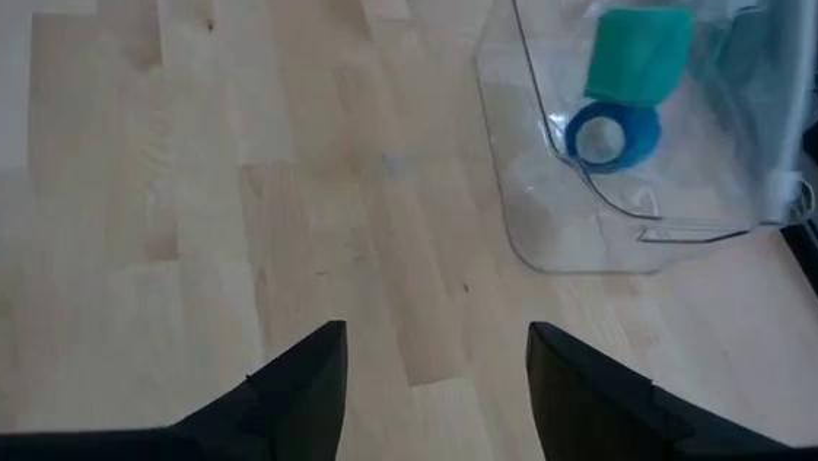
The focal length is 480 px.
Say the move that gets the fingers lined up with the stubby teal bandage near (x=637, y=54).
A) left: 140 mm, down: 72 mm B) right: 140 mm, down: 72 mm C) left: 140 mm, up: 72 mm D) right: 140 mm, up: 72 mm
D

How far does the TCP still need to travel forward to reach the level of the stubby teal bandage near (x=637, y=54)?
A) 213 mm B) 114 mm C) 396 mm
A

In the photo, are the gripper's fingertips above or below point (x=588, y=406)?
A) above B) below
A

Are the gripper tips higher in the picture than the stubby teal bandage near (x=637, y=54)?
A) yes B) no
B

